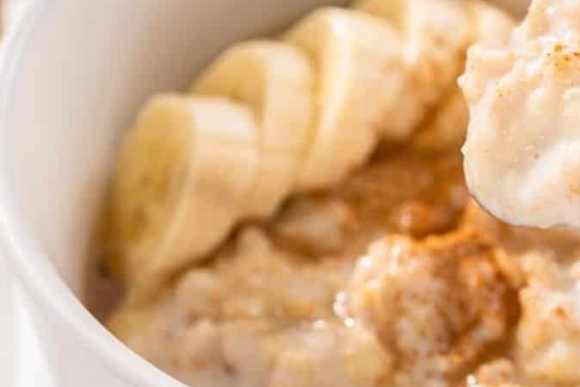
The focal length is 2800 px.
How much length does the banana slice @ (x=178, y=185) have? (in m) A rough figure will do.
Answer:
I'd put the banana slice @ (x=178, y=185) at 0.03 meters.
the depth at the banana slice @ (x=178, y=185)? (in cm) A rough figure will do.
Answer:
Approximately 41 centimeters.
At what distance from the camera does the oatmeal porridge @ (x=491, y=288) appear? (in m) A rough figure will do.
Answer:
About 0.40 meters.
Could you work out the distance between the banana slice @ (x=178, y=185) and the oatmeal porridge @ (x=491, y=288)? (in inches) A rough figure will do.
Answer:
Straight line: 2 inches.
